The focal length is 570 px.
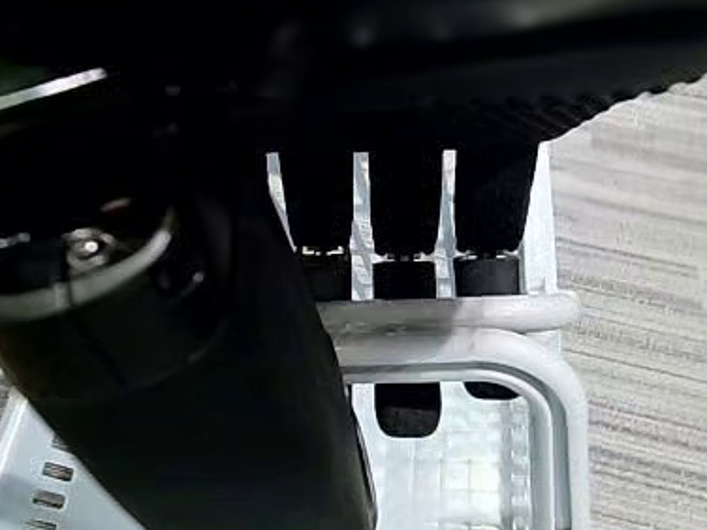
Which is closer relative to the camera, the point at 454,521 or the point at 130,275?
the point at 130,275

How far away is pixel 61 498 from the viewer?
264 mm

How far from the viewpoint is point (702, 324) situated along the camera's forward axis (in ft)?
2.59

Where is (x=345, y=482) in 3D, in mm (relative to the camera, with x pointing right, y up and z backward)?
(-1, -36, -92)

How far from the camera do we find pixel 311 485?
85mm

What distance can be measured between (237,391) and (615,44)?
5.4 centimetres

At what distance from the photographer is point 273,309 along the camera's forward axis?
0.227 ft

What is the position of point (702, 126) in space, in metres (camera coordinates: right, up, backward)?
(0.660, 0.258, -1.102)

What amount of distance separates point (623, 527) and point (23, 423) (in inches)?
23.83

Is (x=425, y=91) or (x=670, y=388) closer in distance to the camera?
(x=425, y=91)

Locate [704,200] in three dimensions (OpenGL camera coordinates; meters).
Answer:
(0.588, 0.106, -0.964)

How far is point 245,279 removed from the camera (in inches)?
2.55

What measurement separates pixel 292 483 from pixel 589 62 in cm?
6.7

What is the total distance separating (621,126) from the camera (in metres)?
1.10

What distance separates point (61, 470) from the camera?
26.7cm

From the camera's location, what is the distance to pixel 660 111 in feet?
3.72

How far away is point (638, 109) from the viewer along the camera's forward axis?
1.14 metres

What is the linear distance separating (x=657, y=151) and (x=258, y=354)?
45.26 inches

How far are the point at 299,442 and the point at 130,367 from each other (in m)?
0.03

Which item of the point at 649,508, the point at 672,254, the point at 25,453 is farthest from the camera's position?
the point at 672,254

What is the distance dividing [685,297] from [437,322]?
850mm

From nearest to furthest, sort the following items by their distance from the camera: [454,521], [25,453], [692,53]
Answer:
[692,53] → [25,453] → [454,521]

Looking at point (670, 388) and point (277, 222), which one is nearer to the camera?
point (277, 222)
